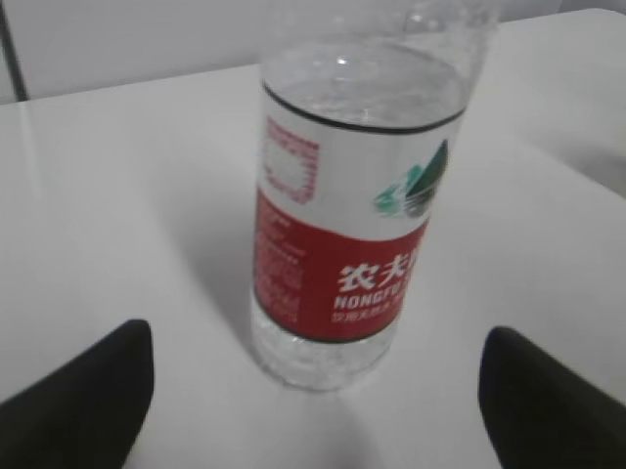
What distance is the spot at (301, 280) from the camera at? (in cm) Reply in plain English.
The spot at (301, 280) sits about 15.9 centimetres away.
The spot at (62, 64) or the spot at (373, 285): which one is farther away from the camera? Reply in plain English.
Looks like the spot at (62, 64).
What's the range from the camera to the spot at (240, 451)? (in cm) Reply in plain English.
It's roughly 16.4 centimetres from the lens.
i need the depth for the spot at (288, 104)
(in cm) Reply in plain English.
Looks like 13.0 centimetres.
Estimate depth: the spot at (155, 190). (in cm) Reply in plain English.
About 28.5 centimetres from the camera.
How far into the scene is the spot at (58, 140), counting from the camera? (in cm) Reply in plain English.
32.6 centimetres or so.
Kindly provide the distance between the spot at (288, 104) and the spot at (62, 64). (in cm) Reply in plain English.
32.2 centimetres or so.
